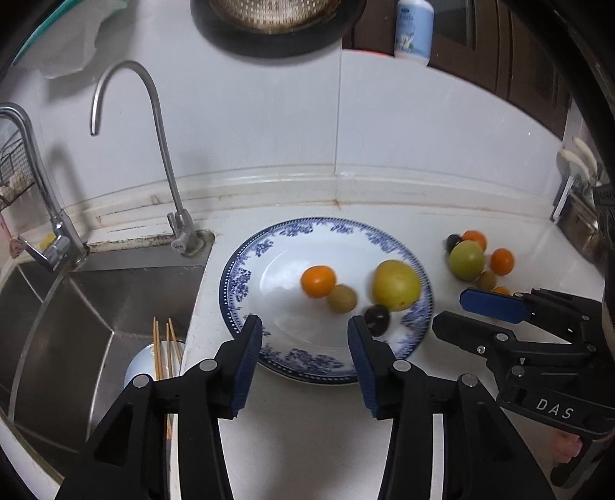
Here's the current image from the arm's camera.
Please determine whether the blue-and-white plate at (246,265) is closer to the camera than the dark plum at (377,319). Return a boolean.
False

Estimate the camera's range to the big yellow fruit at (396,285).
Looks like 193mm.

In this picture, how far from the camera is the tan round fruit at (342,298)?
About 211mm from the camera.

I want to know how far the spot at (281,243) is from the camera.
I'd estimate 286mm.

